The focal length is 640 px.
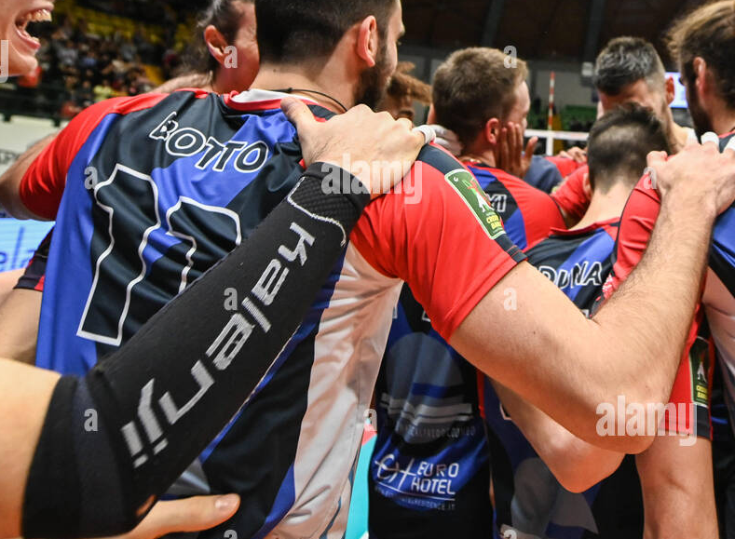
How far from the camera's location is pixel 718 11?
206 cm

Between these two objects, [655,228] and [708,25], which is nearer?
[655,228]

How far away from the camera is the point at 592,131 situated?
2.70 meters

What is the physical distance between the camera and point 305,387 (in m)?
1.37

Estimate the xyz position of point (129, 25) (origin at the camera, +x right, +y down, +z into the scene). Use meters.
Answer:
(-5.93, -6.10, 15.62)

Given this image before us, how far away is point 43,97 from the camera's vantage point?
10721 mm

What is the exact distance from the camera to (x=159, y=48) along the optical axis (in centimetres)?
1605

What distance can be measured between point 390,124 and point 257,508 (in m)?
0.83

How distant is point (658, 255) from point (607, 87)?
2.52m

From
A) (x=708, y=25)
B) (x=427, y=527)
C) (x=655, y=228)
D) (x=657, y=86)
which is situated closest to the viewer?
(x=655, y=228)

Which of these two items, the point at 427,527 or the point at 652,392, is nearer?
the point at 652,392

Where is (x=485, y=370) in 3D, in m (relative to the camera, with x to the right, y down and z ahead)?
(0.23, 0.20, 1.28)

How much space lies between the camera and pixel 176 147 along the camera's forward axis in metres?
1.45

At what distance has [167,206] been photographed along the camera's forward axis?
1.36m

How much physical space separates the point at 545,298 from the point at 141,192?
0.88 meters

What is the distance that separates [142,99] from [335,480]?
1.08 metres

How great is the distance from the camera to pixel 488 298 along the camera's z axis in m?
1.23

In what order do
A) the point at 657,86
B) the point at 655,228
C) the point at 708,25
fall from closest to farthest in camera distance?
the point at 655,228 < the point at 708,25 < the point at 657,86

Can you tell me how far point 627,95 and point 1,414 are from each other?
12.1ft

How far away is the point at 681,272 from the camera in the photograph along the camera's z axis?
1.46m

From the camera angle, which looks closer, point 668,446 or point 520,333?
point 520,333

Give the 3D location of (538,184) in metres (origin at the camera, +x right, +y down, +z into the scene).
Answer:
(1.27, -0.64, 4.72)

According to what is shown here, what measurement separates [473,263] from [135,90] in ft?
45.3
